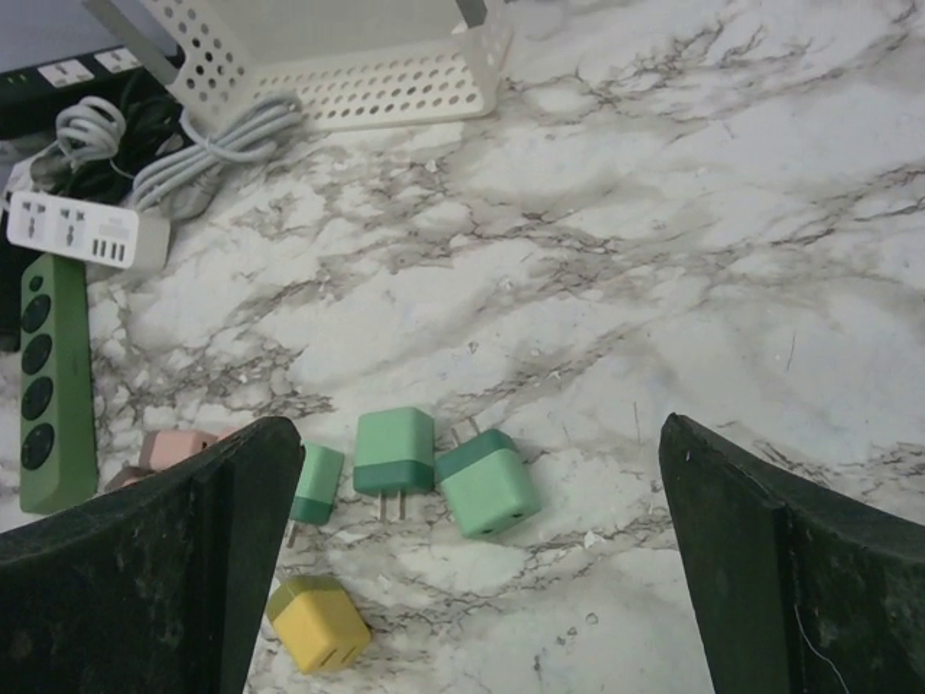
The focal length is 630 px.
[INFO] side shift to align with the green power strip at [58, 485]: Left by 31.6 cm.
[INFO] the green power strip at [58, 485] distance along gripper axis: 13.7 cm.
